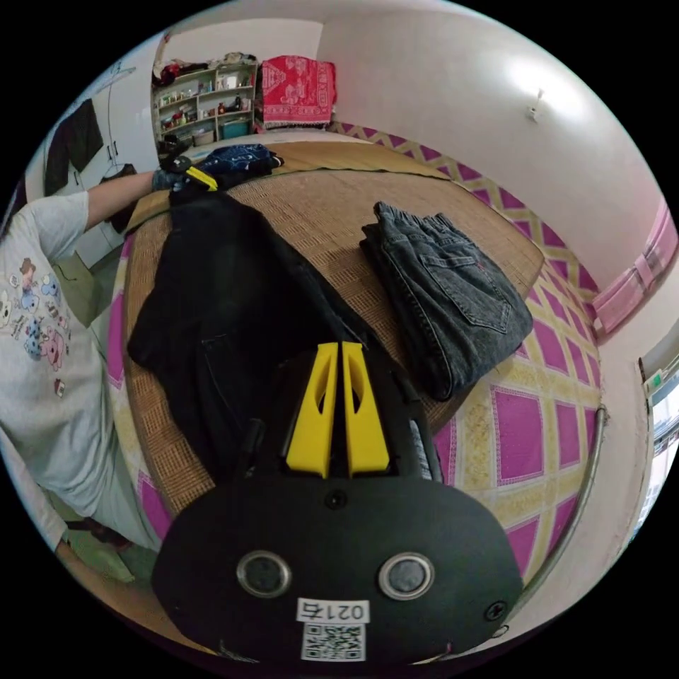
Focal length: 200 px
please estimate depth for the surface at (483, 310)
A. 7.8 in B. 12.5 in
B
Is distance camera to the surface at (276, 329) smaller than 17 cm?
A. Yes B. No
B
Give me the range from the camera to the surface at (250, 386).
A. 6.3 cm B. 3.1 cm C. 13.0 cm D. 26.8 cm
D
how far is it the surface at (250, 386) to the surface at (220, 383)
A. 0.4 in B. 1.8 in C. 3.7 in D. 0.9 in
B
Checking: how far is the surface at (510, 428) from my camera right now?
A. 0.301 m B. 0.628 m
A
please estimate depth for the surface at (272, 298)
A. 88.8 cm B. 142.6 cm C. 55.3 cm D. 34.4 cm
D
